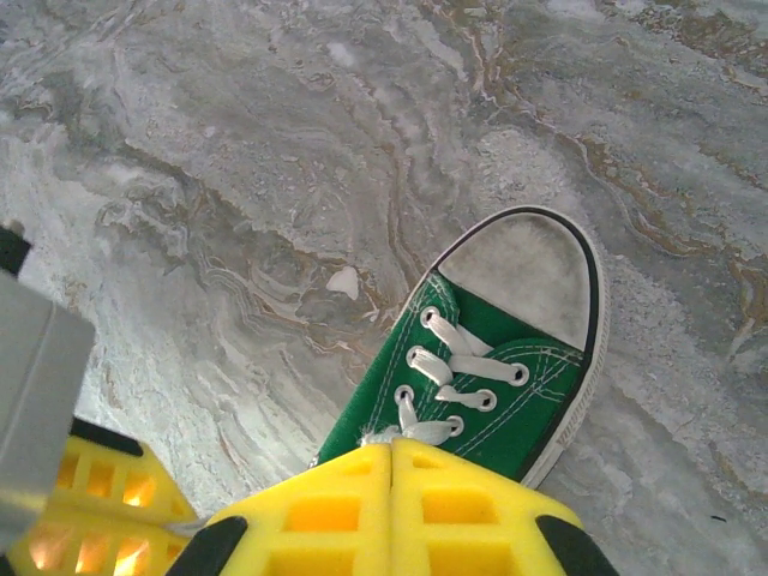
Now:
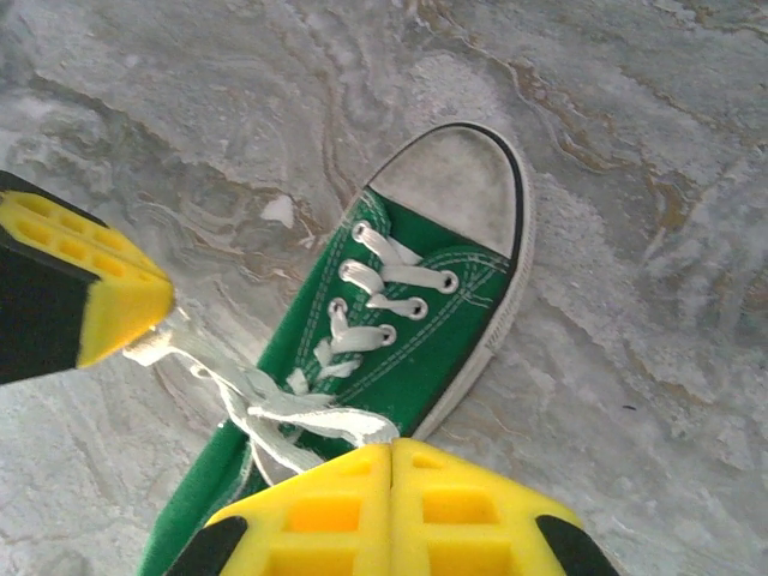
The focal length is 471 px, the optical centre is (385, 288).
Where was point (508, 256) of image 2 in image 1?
[582, 349]
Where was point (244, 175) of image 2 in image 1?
[311, 245]
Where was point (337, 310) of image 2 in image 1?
[404, 398]
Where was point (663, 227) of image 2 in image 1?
[751, 318]
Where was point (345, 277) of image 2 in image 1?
[412, 364]
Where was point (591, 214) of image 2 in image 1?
[668, 300]
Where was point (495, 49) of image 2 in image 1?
[563, 125]
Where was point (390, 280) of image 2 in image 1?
[459, 370]
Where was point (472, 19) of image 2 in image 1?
[539, 94]
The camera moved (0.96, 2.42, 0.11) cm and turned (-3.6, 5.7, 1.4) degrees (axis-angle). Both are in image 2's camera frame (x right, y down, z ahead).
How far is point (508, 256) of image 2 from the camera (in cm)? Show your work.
Same point in image 1: (582, 349)
Lens distortion: small
Corrected for the turn = (582, 349) rotated by (3.6, -5.7, -1.4) degrees = (529, 313)
Shift in y = 313 - 256 = 57 px
Pixels from centre = 313 - 288 = 25 px
Depth = (focal length × move down - pixels from centre × move ahead) / shift = (471 × 2.42 - 25 × 0.11) / 57 = (1139.82 - 2.75) / 57 = 1137.07 / 57 = 19.9 cm
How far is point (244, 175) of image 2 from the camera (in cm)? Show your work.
Same point in image 1: (311, 245)
Lens distortion: small
Corrected for the turn = (311, 245) rotated by (3.6, -5.7, -1.4) degrees = (260, 216)
Shift in y = 216 - 175 = 41 px
Pixels from centre = 216 - 288 = -72 px
Depth = (focal length × move down - pixels from centre × move ahead) / shift = (471 × 2.42 - (-72) × 0.11) / 41 = (1139.82 - (-7.92)) / 41 = 1147.74 / 41 = 28.0 cm
